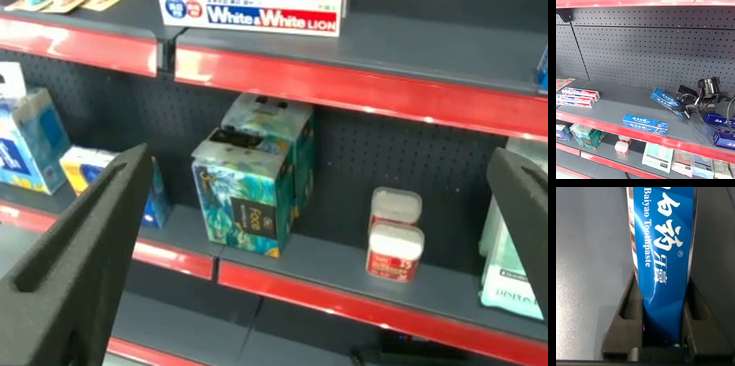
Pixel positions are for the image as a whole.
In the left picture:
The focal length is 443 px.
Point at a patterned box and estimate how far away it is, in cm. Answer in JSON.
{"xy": [252, 174], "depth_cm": 62.0}
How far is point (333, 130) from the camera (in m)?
0.83
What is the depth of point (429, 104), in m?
0.43
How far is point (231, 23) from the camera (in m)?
0.50
